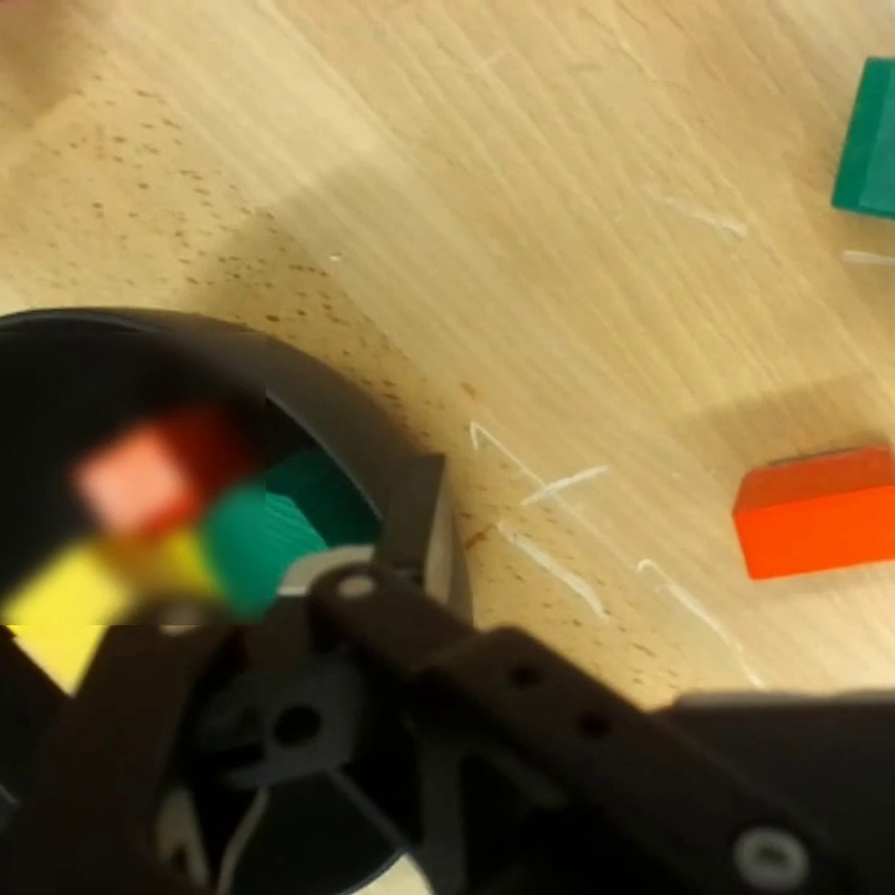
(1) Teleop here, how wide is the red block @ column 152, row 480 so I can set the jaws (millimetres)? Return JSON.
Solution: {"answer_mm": 31}
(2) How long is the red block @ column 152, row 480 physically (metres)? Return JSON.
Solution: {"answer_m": 0.045}
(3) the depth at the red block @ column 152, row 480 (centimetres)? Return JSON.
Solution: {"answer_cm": 25.2}
